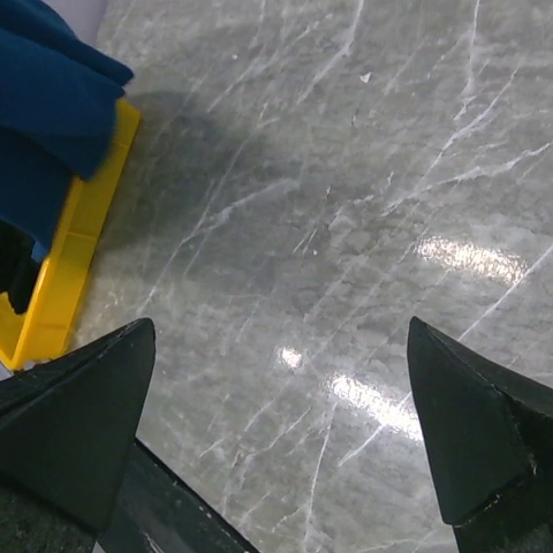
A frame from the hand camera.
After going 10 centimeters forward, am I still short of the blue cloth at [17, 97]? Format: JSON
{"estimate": true}
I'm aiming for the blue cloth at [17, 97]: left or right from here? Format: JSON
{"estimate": "left"}
